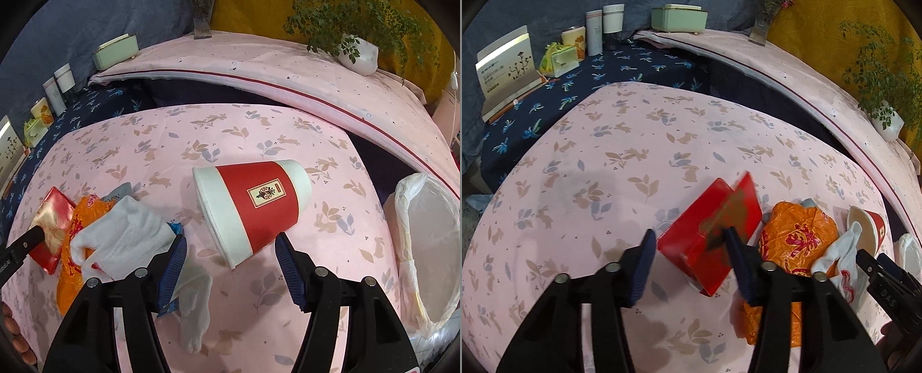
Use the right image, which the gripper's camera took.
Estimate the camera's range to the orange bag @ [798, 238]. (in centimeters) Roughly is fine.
About 13 centimeters.
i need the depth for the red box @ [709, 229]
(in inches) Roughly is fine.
About 4 inches.
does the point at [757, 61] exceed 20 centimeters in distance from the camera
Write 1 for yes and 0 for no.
1
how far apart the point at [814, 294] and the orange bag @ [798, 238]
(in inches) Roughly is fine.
About 4 inches.
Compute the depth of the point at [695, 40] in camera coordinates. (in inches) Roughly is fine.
About 17 inches.
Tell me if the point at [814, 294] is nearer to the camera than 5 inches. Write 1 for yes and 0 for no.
1
